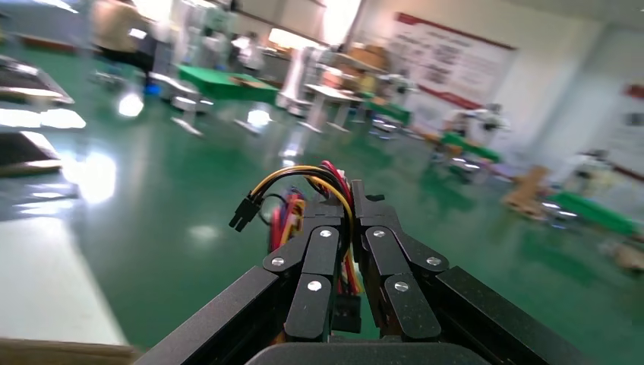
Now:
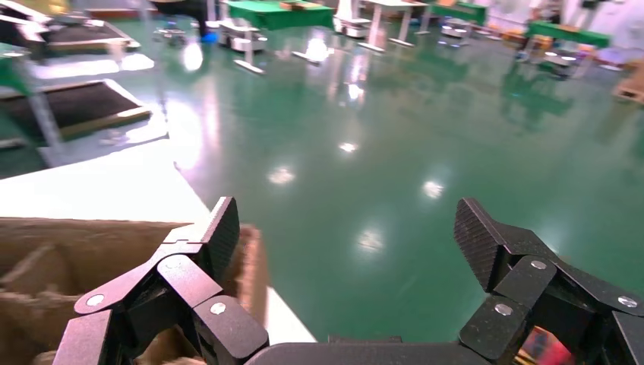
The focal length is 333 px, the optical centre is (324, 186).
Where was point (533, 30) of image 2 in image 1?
[446, 137]
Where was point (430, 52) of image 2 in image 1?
[362, 139]
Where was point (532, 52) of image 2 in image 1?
[445, 156]
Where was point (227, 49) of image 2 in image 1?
[168, 104]
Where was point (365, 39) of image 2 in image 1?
[305, 119]
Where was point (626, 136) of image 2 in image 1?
[510, 240]
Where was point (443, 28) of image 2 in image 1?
[375, 121]
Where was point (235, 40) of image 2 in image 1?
[178, 98]
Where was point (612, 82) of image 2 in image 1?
[503, 191]
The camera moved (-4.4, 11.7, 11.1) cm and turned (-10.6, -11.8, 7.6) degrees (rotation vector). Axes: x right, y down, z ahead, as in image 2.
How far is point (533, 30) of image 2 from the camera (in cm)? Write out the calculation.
In image 1: (446, 137)
Lens distortion: small
With the camera's turn undone = (446, 137) rotated by (10.6, 11.8, -7.6) degrees = (527, 39)
Disparity in y = 39 - 30 = 9 px, too small to triangulate
Depth by eye ≈ 541.0 cm
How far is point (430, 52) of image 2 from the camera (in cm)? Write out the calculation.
In image 1: (362, 139)
Lens distortion: small
With the camera's turn undone = (362, 139) rotated by (10.6, 11.8, -7.6) degrees = (426, 60)
Disparity in y = 60 - 52 = 8 px, too small to triangulate
Depth by eye ≈ 545.9 cm
